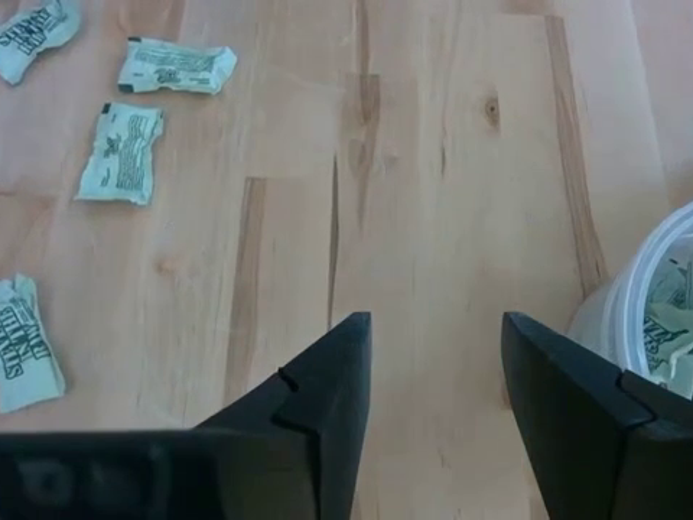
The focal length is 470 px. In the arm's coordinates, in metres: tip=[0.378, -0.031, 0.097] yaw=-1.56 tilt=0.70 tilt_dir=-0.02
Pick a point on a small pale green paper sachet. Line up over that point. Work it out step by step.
Small pale green paper sachet: pixel (28, 380)
Where the gripper would land: (420, 378)
Gap right in the picture ≈ -0.164 m
Gap up in the picture ≈ -0.002 m
Picture right, in the arm's axes = (cos(yaw), sin(yaw)) = (cos(-1.56), sin(-1.56)) = (0.011, -1.000)
Picture up, in the arm's axes = (-sin(yaw), cos(yaw)) = (1.000, 0.011)
Move = gap right * picture right + gap up * picture up = -0.164 * (0.011, -1.000) + (-0.002) * (1.000, 0.011) = (-0.004, 0.164) m
Target = tip + move = (0.378, -0.031) + (-0.004, 0.164) = (0.374, 0.133) m
Distance to move = sqrt((-0.004)^2 + 0.164^2) = 0.164 m
Lined up before moving (within 0.02 m)? 0.164 >= 0.02, so no
